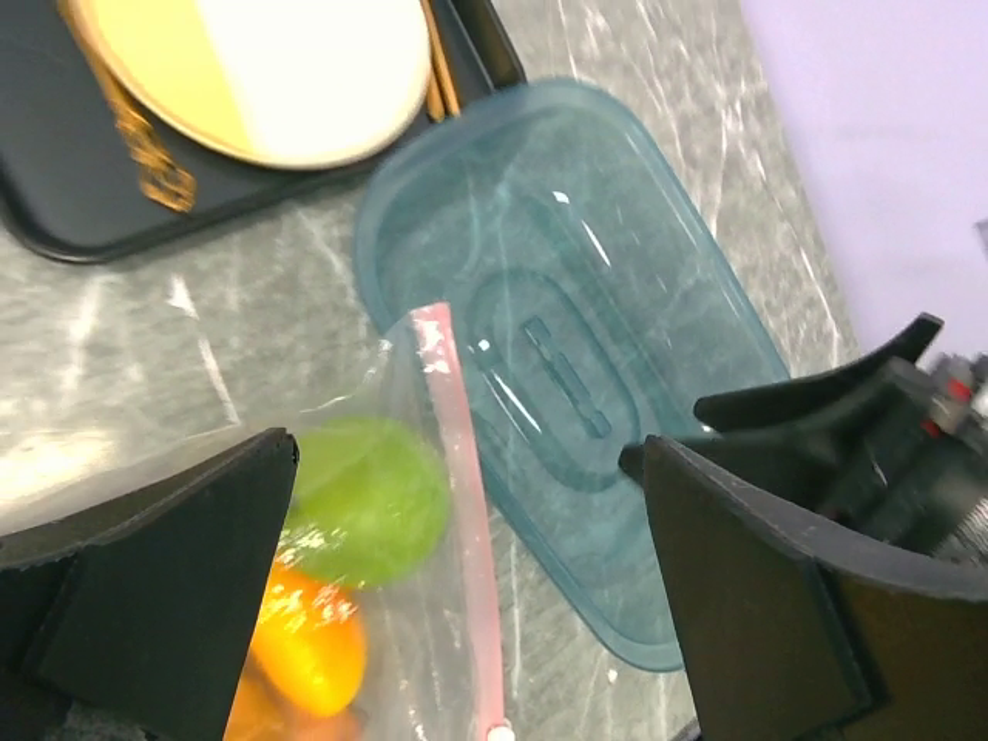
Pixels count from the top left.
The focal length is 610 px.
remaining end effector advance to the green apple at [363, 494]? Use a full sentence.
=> For the fingertips to be even with the green apple at [363, 494], the arm must advance 4.2 cm.
